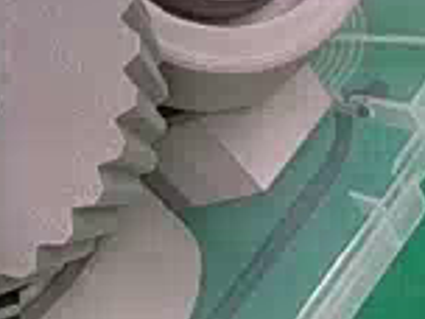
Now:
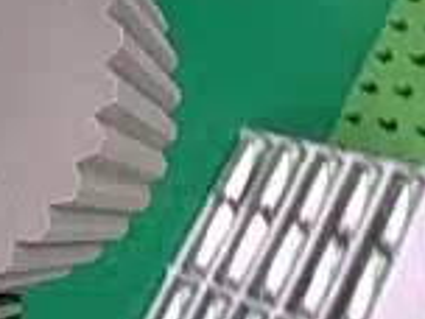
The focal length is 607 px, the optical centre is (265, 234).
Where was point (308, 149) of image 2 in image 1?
out of view
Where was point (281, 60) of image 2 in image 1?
out of view
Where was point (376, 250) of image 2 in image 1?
out of view
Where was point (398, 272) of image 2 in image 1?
out of view
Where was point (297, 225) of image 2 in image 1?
out of view
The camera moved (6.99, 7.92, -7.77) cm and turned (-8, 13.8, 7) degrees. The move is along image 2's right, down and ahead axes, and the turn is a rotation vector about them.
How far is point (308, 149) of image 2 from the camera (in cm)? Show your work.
In image 1: out of view, so can't triangulate
Estimated depth ≈ 58.5 cm
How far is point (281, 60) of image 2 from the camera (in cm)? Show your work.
In image 1: out of view, so can't triangulate
Estimated depth ≈ 66.4 cm
